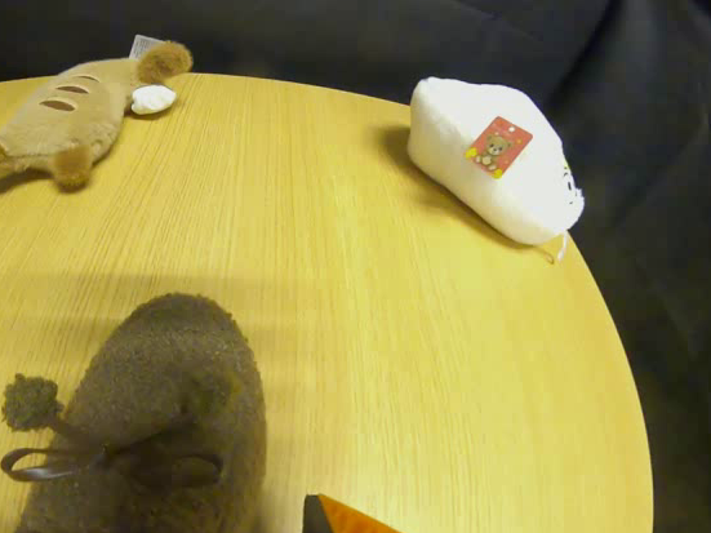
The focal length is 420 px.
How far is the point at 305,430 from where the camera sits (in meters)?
0.204

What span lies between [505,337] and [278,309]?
167 millimetres

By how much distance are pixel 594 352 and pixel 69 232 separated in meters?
0.432

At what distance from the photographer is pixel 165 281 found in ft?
0.791

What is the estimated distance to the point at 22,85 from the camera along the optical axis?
395 millimetres

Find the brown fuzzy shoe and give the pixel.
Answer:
(163, 438)

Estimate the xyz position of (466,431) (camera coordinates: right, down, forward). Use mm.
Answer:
(73, 109, 234)

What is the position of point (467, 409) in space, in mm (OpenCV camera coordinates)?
(74, 97, 245)

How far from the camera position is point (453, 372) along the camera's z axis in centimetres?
26.0

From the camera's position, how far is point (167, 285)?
23.9cm

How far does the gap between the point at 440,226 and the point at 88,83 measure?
13.53 inches

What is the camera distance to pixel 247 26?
0.496 metres

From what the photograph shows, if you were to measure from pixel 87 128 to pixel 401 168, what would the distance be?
0.928 ft

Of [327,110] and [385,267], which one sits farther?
[327,110]

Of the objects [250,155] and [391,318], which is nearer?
[391,318]

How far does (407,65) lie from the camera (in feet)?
1.960

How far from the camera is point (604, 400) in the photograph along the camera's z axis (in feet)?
0.965

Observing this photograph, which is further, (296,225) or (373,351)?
(296,225)
